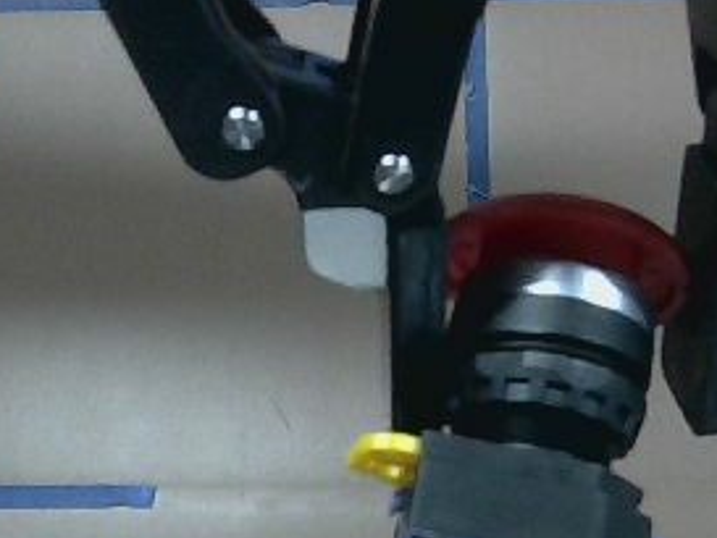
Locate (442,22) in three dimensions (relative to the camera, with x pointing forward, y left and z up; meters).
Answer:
(0.162, -0.011, 0.031)

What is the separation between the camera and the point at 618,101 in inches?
22.09

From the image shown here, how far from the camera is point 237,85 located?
16.5cm

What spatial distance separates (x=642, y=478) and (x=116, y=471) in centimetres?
21.6

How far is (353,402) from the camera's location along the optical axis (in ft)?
1.671

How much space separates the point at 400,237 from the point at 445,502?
39 millimetres

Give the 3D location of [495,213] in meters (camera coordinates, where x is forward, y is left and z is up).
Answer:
(0.189, -0.021, 0.008)

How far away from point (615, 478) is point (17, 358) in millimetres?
394

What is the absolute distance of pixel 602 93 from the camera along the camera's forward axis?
22.17 inches

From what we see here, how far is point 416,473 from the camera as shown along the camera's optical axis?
17.8 centimetres

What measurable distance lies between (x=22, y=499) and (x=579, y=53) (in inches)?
12.45

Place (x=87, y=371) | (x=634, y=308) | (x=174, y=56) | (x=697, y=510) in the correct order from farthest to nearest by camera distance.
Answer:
(x=87, y=371) > (x=697, y=510) > (x=634, y=308) > (x=174, y=56)

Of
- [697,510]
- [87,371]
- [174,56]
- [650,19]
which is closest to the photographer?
[174,56]

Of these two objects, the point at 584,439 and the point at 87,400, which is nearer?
the point at 584,439

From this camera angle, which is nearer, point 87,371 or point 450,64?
point 450,64

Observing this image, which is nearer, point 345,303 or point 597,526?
point 597,526

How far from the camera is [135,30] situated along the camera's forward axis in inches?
6.30

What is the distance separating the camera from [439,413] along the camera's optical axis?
193 mm

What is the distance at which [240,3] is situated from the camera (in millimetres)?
174

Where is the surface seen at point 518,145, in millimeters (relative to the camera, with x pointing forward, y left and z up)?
(555, -71, 54)

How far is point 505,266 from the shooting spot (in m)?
0.190

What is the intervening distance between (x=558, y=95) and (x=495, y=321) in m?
0.394

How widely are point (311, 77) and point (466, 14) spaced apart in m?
0.024
